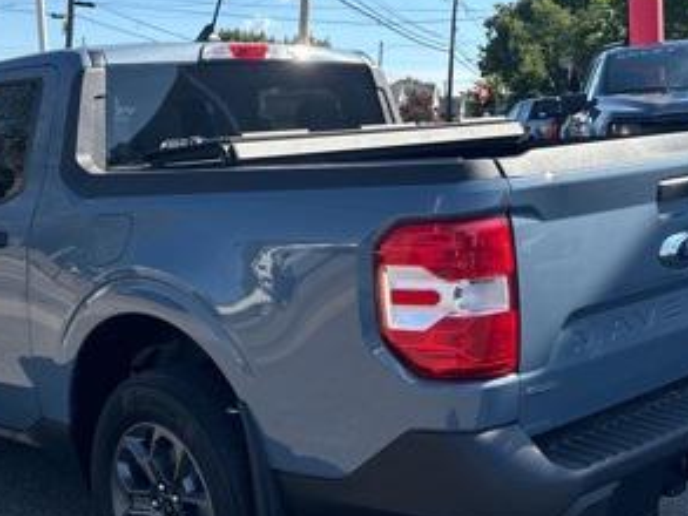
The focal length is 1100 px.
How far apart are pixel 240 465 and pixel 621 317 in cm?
111

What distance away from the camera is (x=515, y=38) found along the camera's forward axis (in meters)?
55.5

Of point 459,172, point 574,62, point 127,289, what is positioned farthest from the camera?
point 574,62

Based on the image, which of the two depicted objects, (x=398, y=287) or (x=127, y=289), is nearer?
(x=398, y=287)

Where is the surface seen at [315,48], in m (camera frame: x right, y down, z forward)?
(-0.12, -0.90, 4.67)

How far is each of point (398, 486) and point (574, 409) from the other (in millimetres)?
511

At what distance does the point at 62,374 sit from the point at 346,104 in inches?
69.5

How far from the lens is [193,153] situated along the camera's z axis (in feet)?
12.0

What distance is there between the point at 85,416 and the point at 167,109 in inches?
46.2

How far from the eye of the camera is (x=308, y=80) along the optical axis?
4.52 metres

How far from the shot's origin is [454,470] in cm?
262

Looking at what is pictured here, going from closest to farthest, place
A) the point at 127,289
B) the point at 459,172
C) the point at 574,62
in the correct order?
the point at 459,172 < the point at 127,289 < the point at 574,62

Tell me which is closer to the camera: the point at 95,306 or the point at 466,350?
the point at 466,350

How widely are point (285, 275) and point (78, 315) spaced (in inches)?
37.7

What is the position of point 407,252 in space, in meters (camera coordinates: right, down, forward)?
(0.15, -0.01, 2.62)

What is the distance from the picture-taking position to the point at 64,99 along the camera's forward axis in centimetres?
379

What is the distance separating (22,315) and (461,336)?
1790mm

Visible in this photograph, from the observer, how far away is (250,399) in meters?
2.97

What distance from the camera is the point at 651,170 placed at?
3.08 m

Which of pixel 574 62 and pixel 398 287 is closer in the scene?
pixel 398 287

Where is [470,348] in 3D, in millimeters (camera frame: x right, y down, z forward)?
(297, 213, 2632)

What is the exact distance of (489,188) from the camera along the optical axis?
2615 millimetres

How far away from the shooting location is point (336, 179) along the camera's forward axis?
2.77m
